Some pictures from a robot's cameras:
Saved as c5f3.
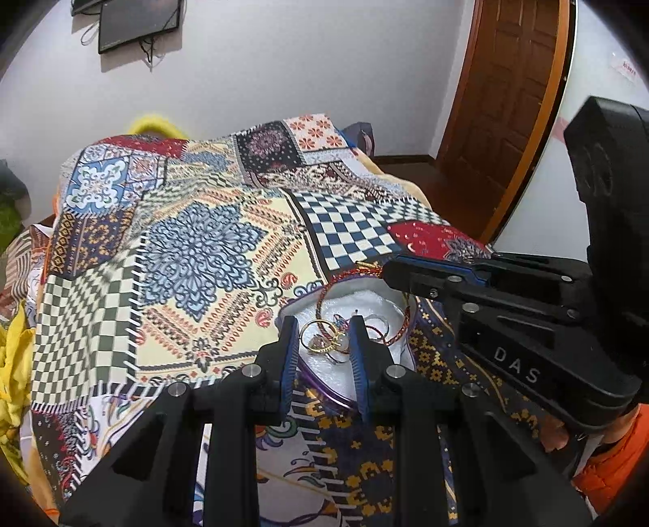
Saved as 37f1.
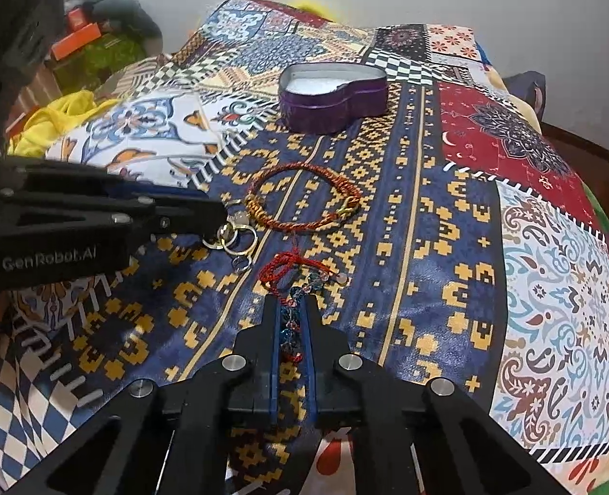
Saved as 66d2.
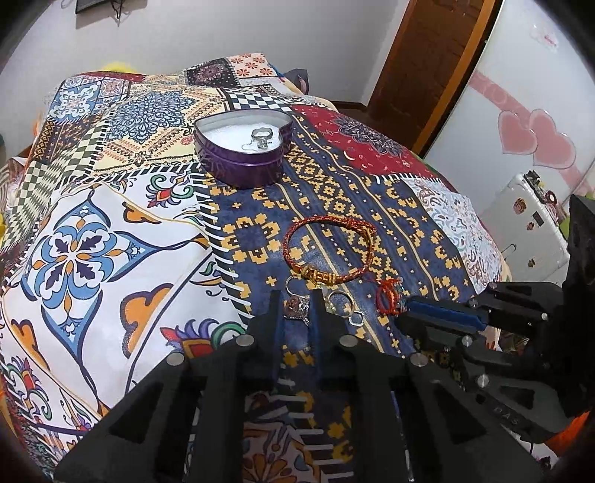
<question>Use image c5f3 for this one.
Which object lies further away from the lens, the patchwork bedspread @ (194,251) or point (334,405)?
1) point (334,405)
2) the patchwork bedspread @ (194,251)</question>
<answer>2</answer>
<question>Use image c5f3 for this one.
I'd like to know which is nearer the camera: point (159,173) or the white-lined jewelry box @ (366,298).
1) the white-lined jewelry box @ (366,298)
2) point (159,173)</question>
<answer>1</answer>
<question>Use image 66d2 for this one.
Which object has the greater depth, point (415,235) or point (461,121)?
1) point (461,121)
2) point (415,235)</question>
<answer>1</answer>
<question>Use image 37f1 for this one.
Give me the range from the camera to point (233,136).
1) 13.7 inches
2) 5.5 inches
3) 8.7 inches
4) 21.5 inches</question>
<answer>3</answer>
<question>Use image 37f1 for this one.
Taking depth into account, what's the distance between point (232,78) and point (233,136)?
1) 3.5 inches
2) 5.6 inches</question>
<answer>2</answer>
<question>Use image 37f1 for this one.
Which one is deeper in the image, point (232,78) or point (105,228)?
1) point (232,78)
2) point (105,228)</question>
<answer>1</answer>
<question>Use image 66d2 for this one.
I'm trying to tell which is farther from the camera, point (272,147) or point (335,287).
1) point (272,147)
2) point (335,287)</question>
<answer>1</answer>
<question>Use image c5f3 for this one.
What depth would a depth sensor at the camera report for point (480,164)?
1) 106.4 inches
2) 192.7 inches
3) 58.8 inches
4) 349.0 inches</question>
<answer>3</answer>
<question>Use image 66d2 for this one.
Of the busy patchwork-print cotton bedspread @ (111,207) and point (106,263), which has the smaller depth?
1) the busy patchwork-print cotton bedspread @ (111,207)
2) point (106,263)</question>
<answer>2</answer>
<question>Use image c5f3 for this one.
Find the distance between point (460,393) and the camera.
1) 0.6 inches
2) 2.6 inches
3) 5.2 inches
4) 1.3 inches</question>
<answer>2</answer>
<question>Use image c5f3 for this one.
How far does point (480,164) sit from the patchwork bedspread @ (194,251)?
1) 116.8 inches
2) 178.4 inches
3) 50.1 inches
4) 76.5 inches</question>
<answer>4</answer>
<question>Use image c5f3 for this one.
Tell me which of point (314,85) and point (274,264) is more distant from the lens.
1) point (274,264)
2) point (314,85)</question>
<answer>2</answer>
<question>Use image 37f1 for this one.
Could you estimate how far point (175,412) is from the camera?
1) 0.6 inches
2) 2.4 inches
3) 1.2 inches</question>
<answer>2</answer>
